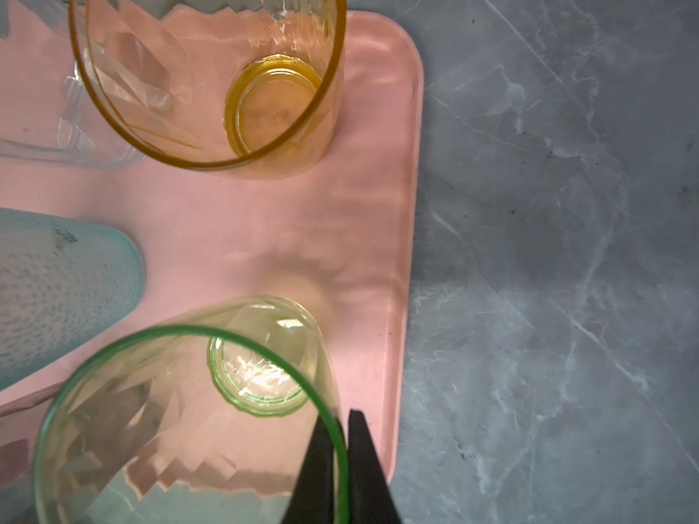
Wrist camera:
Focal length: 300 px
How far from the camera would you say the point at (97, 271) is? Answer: around 14.4 cm
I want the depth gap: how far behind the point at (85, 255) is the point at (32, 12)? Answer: around 3.3 cm
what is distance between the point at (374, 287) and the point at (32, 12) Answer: around 26.0 cm
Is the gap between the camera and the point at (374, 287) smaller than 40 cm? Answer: yes
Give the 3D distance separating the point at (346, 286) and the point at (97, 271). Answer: around 12.9 cm
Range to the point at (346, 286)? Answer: around 18.4 cm
